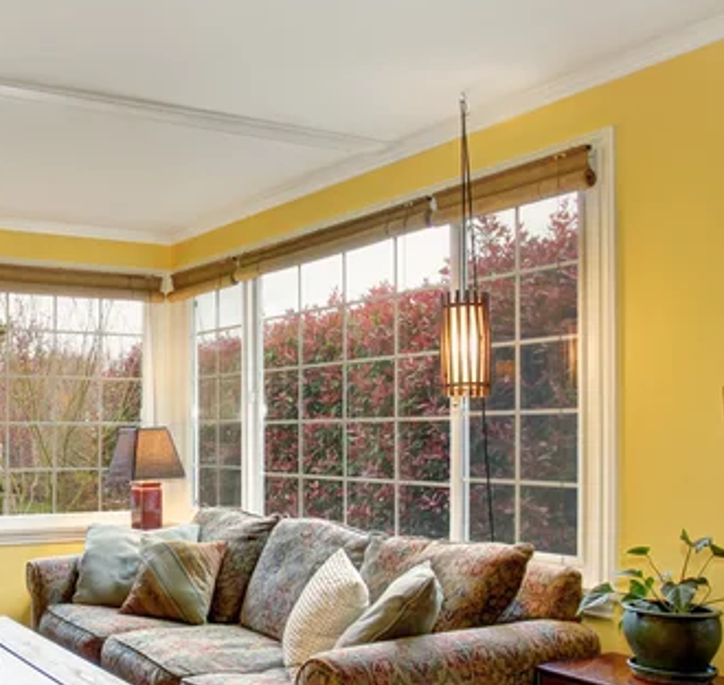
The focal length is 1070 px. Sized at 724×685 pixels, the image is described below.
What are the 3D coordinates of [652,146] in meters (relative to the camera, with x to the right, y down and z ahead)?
(0.88, -0.59, 3.34)

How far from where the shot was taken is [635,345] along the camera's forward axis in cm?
333

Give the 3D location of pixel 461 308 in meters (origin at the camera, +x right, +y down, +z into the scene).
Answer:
(0.32, -0.10, 3.46)

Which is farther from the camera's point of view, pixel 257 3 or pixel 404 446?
pixel 404 446

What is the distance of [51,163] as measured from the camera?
4634 mm

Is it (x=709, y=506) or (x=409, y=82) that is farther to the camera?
(x=409, y=82)

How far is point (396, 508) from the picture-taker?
4338 mm

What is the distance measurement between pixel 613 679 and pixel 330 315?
245cm

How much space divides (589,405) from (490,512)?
63cm

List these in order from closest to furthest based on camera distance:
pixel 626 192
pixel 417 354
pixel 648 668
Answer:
1. pixel 648 668
2. pixel 626 192
3. pixel 417 354

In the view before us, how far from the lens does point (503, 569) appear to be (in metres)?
3.28

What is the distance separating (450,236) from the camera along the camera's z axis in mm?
4124

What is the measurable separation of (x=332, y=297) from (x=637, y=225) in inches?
71.8

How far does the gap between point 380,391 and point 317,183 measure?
1074mm

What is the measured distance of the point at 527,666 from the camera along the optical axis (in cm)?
304

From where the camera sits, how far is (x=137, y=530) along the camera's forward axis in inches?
212

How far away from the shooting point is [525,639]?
3.08 metres

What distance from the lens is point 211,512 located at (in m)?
5.14

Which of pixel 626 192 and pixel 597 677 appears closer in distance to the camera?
pixel 597 677

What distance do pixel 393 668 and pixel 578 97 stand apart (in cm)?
196

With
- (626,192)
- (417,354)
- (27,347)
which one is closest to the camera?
(626,192)

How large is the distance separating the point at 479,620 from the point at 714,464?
2.76ft

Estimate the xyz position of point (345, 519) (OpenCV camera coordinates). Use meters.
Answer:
(-0.07, 0.78, 4.67)
